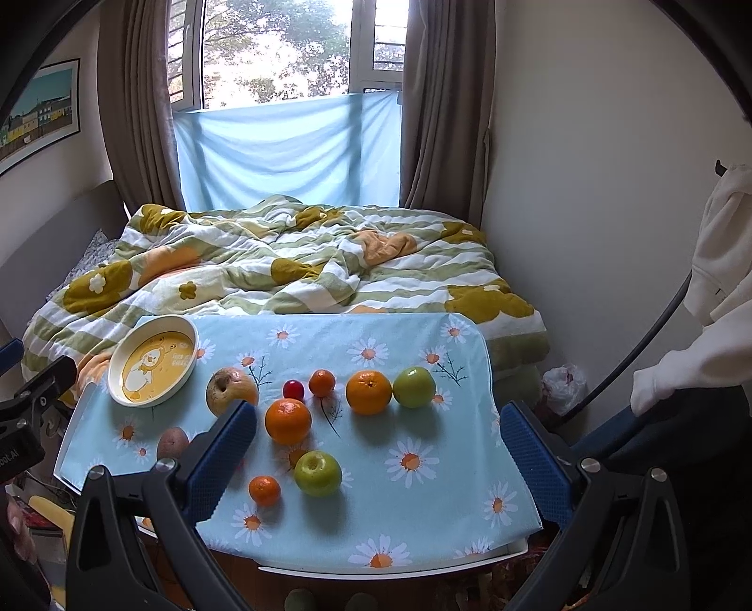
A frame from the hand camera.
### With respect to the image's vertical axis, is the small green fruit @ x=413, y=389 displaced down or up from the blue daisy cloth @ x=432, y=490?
up

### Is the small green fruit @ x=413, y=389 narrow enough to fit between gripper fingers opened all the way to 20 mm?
no

